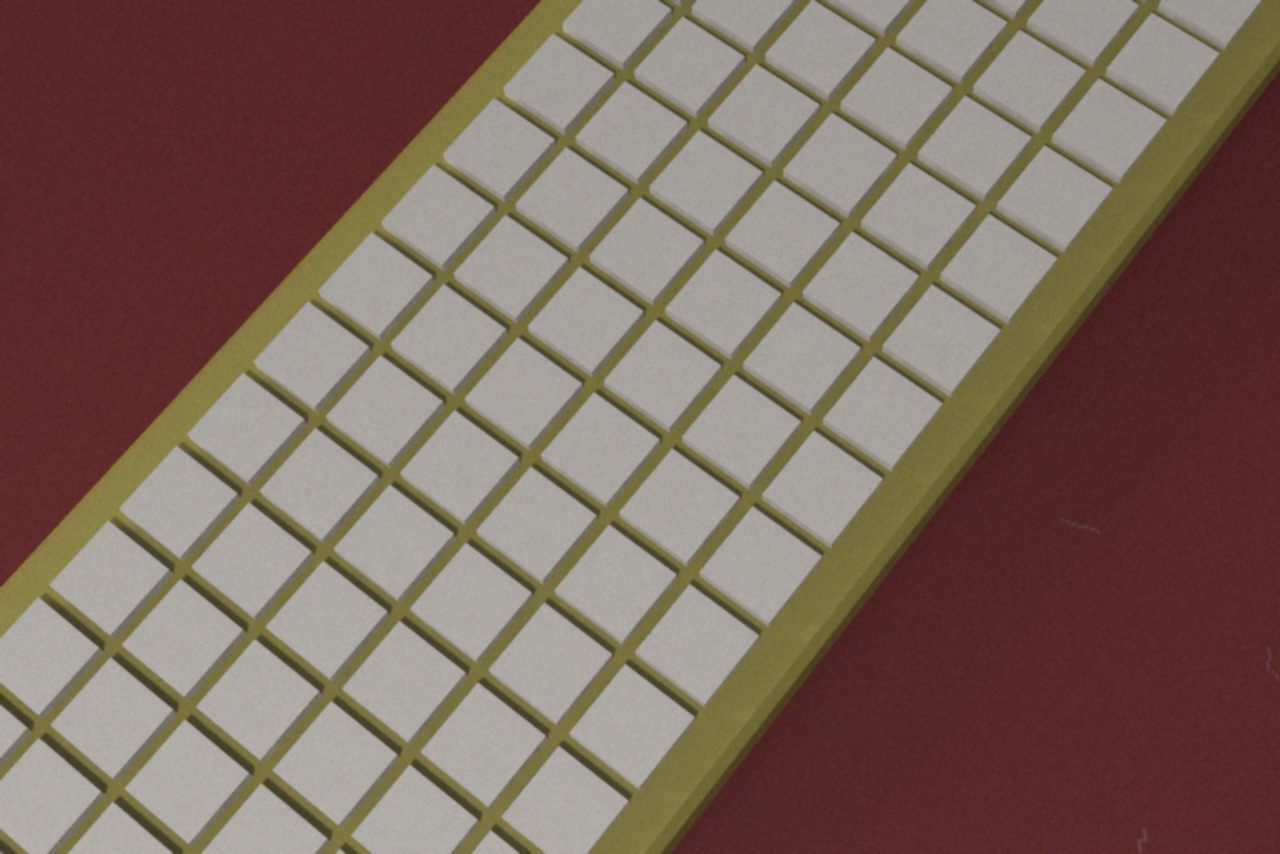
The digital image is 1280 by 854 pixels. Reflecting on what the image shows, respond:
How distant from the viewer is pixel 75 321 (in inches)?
16.45

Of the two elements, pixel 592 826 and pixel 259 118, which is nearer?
pixel 592 826

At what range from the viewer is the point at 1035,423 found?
1.303ft

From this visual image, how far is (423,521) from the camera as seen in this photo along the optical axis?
379 mm

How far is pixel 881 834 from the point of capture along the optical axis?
0.370m

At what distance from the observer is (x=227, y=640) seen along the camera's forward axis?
1.223 feet

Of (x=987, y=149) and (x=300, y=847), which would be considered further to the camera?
(x=987, y=149)

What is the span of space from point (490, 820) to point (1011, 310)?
0.450 feet

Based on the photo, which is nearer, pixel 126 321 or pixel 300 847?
pixel 300 847

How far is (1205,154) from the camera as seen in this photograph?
0.403 m

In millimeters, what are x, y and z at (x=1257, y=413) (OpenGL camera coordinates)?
(120, 3, -395)

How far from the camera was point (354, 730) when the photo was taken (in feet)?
1.198

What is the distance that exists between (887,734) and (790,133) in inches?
4.73

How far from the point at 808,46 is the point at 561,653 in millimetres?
135

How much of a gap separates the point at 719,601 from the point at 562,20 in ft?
0.426

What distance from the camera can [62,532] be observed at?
0.386m

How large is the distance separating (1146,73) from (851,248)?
0.071 metres

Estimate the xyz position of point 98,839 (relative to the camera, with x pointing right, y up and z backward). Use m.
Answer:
(-0.096, -0.073, -0.361)

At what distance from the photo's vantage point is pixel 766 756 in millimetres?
376

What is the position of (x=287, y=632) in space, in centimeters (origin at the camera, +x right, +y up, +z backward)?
(-6.5, -3.8, -37.3)

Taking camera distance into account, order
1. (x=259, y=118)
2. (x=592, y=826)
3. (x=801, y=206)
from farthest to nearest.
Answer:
1. (x=259, y=118)
2. (x=801, y=206)
3. (x=592, y=826)

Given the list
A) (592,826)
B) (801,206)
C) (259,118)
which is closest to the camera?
(592,826)
